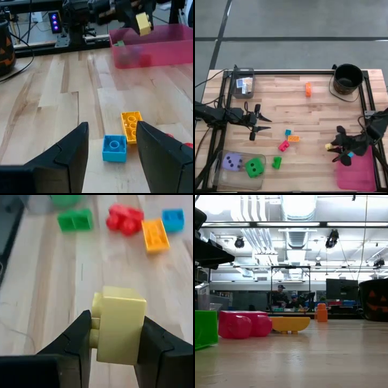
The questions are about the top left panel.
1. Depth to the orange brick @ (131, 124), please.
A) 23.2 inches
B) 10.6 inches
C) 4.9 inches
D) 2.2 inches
B)
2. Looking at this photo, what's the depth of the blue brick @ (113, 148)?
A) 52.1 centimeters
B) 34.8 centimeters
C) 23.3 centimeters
C)
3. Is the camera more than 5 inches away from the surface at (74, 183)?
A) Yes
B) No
B)
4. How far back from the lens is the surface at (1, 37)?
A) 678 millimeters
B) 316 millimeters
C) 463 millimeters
C)
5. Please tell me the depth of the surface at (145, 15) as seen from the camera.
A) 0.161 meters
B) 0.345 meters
B)
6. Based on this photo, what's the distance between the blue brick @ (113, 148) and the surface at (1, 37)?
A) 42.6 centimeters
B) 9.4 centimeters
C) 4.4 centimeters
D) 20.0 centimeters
A)
